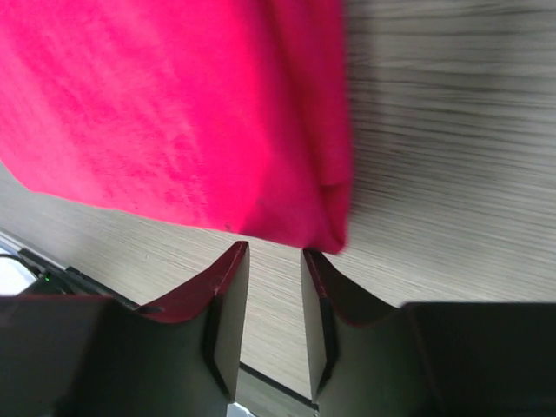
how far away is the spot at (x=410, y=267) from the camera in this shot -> roughly 13.8cm
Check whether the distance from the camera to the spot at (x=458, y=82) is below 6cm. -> no
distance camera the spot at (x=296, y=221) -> roughly 12.2cm
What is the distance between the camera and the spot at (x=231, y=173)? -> roughly 12.0cm
